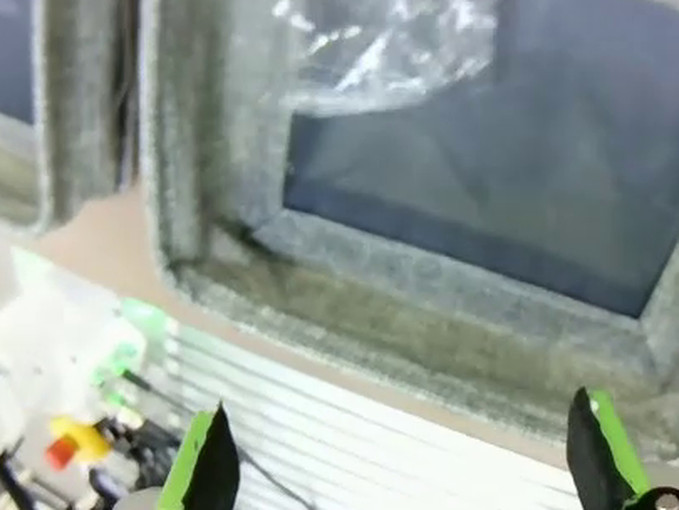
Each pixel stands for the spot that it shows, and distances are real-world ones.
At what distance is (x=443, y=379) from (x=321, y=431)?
38.4 centimetres

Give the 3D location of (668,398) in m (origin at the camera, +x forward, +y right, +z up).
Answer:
(0.276, 0.167, -0.074)

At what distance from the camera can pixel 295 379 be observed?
614mm

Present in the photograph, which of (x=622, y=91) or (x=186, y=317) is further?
(x=186, y=317)

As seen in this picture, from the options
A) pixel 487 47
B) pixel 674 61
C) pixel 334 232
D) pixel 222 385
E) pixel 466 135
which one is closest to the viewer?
pixel 674 61

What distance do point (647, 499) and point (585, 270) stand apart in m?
0.22

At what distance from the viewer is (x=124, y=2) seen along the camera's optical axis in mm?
305

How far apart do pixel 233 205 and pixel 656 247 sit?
0.734 ft

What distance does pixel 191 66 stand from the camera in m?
0.27

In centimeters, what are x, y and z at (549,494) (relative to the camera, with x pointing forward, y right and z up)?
(56.6, 21.0, -24.3)

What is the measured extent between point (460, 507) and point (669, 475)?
0.58 m

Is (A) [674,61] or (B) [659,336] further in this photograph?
(B) [659,336]

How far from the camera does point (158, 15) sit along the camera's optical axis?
0.23 metres

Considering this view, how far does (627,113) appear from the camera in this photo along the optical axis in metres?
0.25

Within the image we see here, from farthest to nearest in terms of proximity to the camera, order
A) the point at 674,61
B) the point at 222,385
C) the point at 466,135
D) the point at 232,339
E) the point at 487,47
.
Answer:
the point at 222,385
the point at 232,339
the point at 466,135
the point at 487,47
the point at 674,61

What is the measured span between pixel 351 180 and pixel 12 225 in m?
0.20

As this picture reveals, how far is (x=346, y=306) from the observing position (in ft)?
1.08

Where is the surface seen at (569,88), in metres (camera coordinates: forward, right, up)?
(0.258, 0.103, 0.076)

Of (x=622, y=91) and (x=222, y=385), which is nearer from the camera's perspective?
(x=622, y=91)

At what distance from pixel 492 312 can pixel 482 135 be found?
9.7 centimetres

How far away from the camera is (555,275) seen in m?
0.30

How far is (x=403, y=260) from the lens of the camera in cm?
33.2

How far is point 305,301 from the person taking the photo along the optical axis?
32.6 cm
